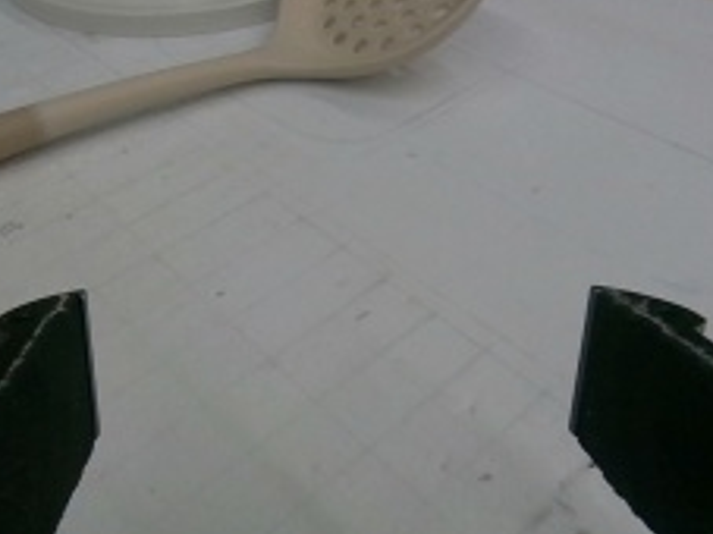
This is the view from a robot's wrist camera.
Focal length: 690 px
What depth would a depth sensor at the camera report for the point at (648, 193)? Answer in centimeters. Maybe 25.1 cm.
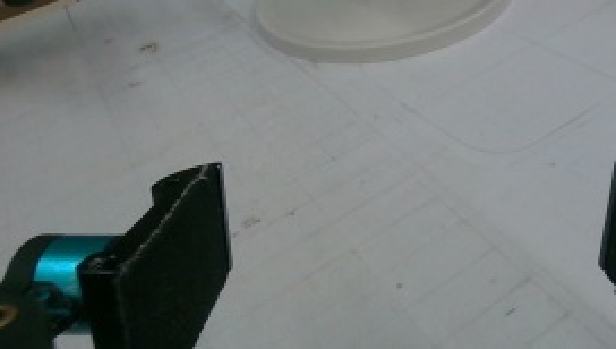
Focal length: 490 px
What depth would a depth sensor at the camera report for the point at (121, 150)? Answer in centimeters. Maybe 32.0 cm.
